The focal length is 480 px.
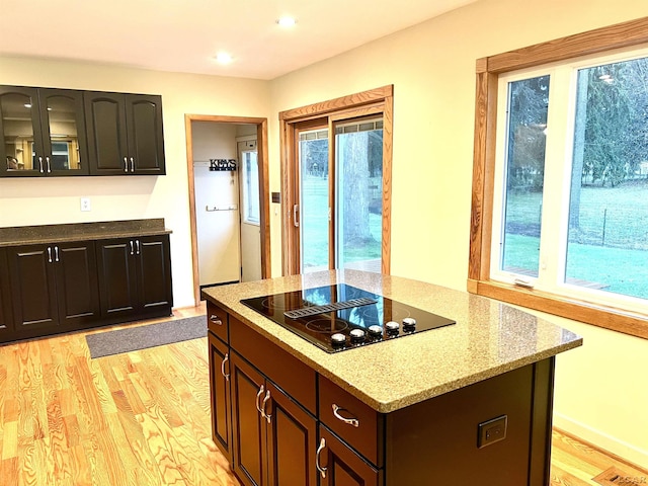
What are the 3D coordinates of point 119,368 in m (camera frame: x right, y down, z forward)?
(-1.56, 0.96, 3.66)

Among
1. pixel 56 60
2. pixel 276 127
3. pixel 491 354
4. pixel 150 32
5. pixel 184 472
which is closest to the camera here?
pixel 491 354

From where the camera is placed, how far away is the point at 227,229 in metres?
6.47

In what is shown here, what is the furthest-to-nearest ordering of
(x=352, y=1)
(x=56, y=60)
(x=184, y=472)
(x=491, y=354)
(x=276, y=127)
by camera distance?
(x=276, y=127) > (x=56, y=60) > (x=352, y=1) > (x=184, y=472) > (x=491, y=354)

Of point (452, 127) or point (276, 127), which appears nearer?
point (452, 127)

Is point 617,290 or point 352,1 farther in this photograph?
point 352,1

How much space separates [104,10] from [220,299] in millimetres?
2101

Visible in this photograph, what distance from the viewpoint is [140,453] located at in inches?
100

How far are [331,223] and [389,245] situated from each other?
97 centimetres

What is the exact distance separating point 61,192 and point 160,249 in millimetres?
1042

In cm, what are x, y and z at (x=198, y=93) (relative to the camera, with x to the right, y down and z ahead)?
(-131, -157, 503)

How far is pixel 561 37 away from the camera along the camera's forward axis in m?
2.50

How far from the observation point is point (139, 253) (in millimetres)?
4570

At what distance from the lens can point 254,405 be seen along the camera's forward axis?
1976 mm

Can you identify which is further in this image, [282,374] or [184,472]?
[184,472]

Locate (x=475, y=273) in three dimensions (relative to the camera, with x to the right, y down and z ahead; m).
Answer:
(0.98, 0.20, 3.10)

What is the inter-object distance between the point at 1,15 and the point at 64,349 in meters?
2.54

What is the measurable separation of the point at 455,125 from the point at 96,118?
3.19 meters

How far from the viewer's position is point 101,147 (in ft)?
14.4

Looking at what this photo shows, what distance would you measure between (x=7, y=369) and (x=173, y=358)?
3.95ft

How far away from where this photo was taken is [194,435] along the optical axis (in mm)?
2715

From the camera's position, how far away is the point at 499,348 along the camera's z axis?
5.06 feet

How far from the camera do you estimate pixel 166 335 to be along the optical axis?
4.37m
